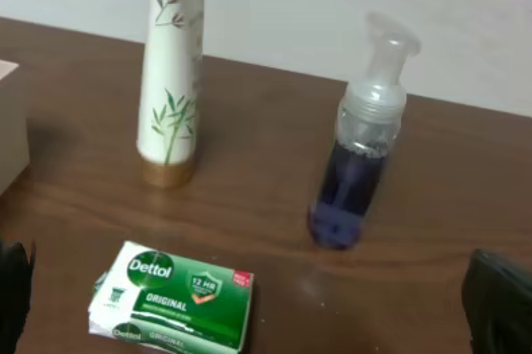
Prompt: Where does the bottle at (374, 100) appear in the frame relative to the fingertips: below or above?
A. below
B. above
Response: B

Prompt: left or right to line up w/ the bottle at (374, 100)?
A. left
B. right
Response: B

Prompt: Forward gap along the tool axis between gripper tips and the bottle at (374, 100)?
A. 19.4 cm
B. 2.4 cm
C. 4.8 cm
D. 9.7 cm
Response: A

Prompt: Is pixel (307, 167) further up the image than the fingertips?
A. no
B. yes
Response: B

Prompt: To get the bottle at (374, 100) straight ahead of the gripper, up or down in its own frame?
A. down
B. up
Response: A

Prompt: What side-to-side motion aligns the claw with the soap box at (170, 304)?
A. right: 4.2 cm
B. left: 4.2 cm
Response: B

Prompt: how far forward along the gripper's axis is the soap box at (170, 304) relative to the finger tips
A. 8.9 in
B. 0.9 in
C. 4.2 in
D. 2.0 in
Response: C

